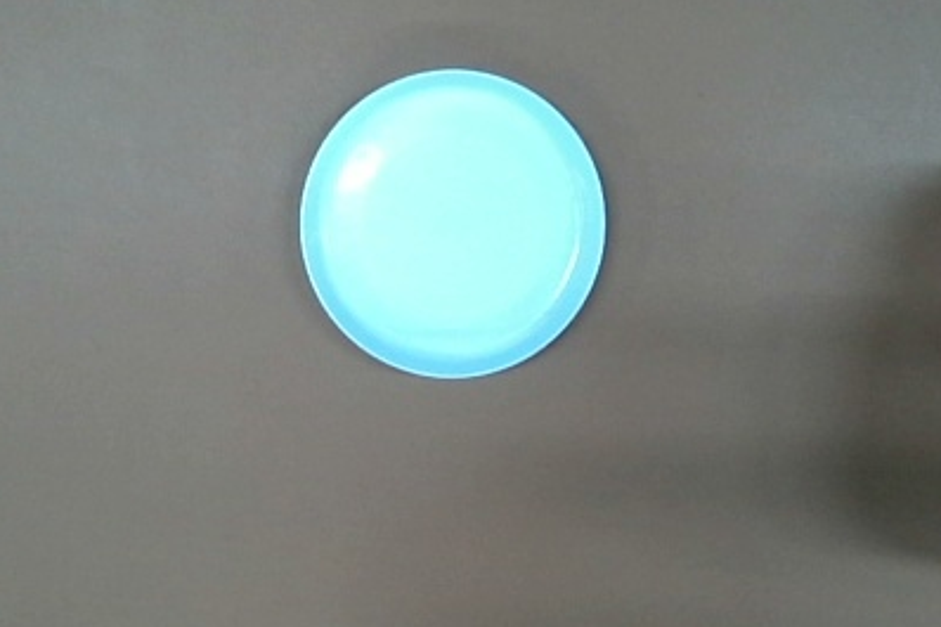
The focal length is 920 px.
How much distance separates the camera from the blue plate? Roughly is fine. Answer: roughly 57 centimeters
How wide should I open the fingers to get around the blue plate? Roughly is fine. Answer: roughly 19 centimeters
